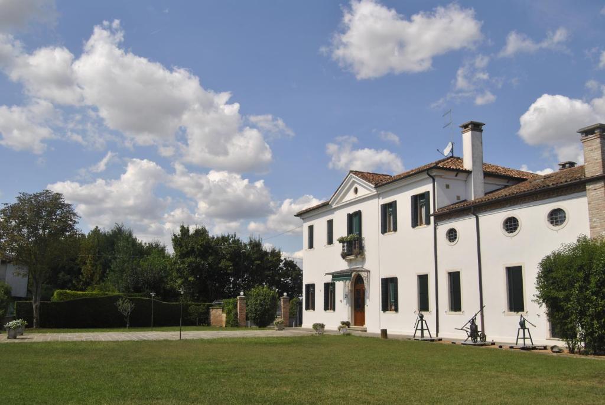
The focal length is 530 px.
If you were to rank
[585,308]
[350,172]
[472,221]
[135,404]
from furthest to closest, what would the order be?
[350,172], [472,221], [585,308], [135,404]

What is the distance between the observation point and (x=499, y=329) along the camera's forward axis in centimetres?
1866

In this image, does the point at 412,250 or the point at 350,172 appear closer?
the point at 412,250

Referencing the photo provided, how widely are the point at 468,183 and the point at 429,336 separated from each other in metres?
6.58

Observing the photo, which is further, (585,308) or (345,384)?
(585,308)

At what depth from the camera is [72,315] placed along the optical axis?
105ft

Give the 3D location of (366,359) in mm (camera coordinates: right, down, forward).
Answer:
(1586, 3889, 13102)

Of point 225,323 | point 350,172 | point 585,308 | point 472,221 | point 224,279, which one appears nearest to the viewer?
point 585,308

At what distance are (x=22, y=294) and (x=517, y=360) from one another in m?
48.0

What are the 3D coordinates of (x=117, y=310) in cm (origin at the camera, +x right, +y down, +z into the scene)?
(-1163, 681, 3334)

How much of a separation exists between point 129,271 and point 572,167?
36.6 metres

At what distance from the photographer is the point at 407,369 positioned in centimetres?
1134

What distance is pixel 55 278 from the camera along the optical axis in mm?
52812

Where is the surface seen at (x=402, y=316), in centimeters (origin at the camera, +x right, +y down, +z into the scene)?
(444, 508, 2359)

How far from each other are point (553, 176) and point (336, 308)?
13887mm

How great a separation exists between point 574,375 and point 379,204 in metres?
15.9

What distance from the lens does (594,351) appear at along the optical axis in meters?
14.3

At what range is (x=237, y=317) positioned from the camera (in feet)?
110

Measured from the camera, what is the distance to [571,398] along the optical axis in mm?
8008

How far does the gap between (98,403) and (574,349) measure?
42.5ft

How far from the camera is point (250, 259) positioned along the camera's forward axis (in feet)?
159

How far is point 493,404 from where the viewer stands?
24.7 feet
